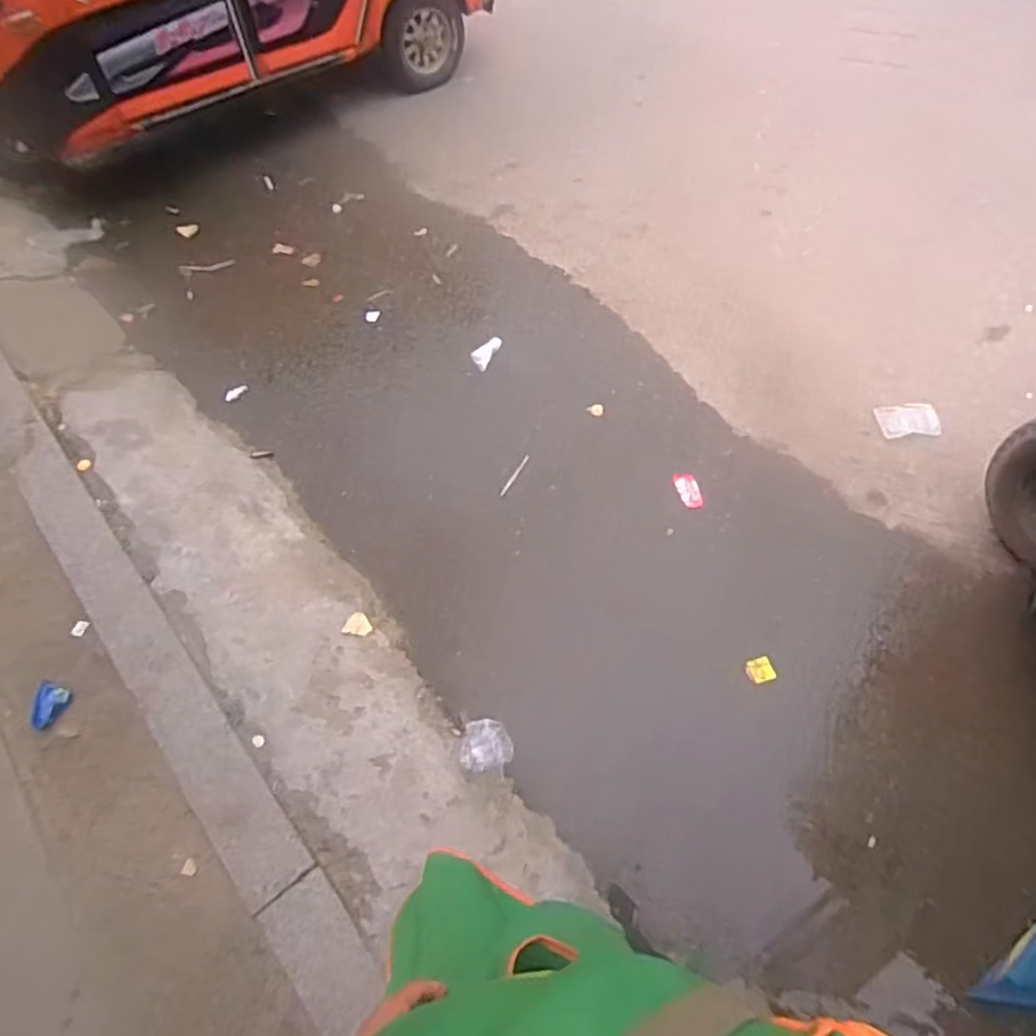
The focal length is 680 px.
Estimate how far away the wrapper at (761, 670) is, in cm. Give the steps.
Edge pixels: (747, 676), (773, 666)
Actual size ~ 7.0 cm
Size in the image = sqrt((773 - 747)**2 + (676 - 666)**2) = 28 px
Depth = focal length * actual size / size in the image = 680 * 7.0 / 28 = 170.0 cm
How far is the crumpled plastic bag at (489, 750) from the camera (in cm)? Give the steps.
Edge pixels: (486, 718), (486, 775)
Actual size ~ 13.5 cm
Size in the image = 775 - 718 = 57 px
Depth = focal length * actual size / size in the image = 680 * 13.5 / 57 = 161.1 cm
